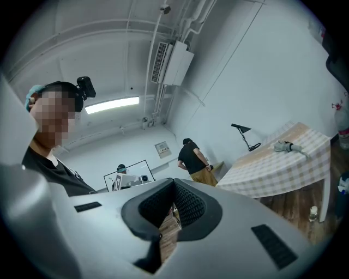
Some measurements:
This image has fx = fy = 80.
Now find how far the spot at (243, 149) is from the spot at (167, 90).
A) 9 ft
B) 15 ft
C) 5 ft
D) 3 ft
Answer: A) 9 ft
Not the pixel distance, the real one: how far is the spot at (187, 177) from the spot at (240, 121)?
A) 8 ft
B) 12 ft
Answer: A) 8 ft
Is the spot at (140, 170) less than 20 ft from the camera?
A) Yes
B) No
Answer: A) Yes
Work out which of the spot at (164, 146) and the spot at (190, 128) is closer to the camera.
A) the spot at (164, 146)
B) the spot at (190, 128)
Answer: B) the spot at (190, 128)
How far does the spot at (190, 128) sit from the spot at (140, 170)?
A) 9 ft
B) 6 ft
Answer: B) 6 ft
